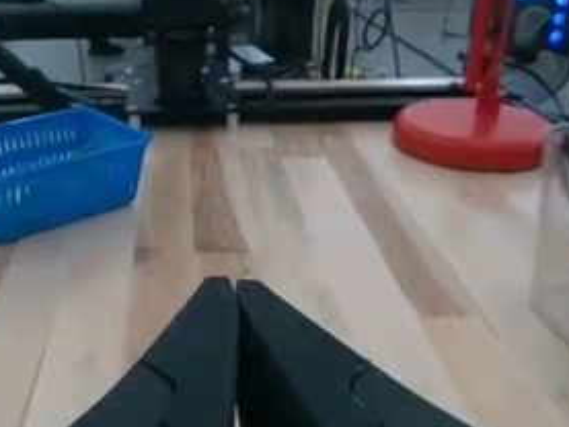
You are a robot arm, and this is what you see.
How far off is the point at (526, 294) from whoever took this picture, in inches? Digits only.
17.7
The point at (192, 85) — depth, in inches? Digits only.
28.2
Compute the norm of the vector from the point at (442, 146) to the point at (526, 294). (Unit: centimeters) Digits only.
22.4
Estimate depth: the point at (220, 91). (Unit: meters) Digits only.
0.726
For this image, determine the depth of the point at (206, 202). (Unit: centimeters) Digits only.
55.0
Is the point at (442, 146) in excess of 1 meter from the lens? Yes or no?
no
